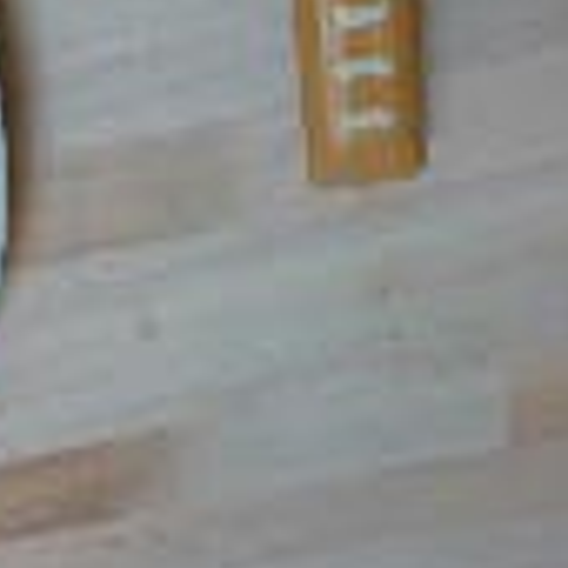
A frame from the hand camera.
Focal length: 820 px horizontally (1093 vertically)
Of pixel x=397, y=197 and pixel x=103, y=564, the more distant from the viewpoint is pixel x=103, y=564.
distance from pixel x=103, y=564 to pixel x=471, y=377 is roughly 189 millimeters
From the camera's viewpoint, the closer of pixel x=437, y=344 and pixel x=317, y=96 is pixel x=317, y=96.
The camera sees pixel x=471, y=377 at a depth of 372 millimeters.
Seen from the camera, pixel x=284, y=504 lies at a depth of 396 millimeters.
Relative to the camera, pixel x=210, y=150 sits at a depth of 342 millimeters.
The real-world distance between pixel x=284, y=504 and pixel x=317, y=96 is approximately 155 millimeters.
